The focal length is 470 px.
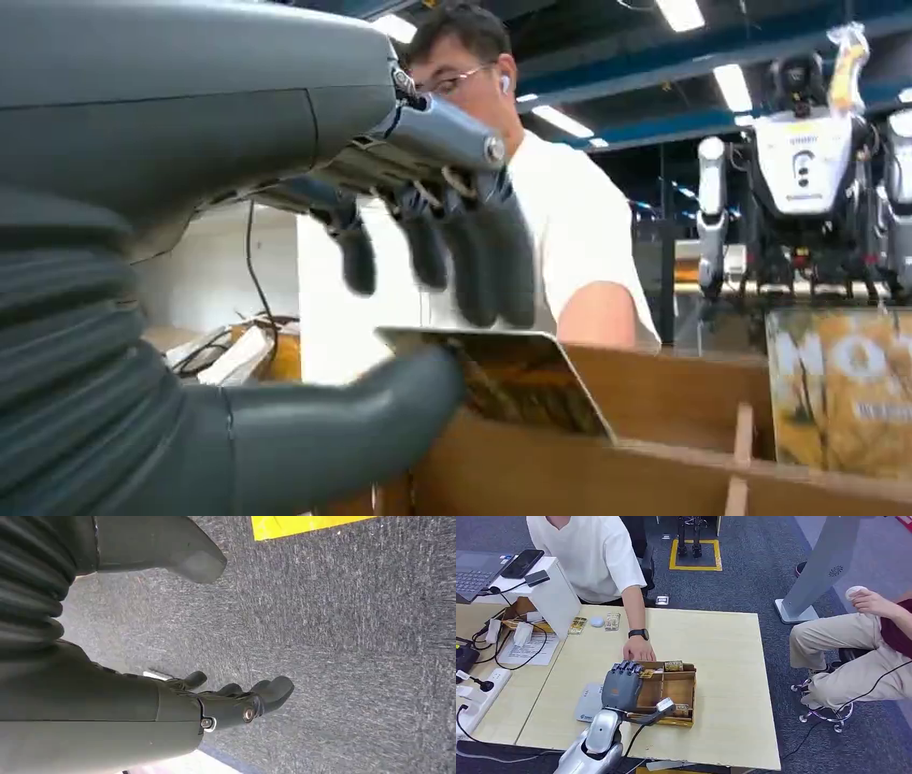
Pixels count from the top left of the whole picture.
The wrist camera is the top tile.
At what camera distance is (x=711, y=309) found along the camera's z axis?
1840 mm

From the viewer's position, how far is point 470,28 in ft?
2.300

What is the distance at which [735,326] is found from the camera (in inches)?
70.64

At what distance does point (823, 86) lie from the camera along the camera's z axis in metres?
1.655

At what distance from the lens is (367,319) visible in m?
0.594

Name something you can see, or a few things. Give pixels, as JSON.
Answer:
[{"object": "card", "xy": [507, 377]}]

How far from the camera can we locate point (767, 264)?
5.634ft

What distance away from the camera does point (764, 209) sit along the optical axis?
1.723 meters
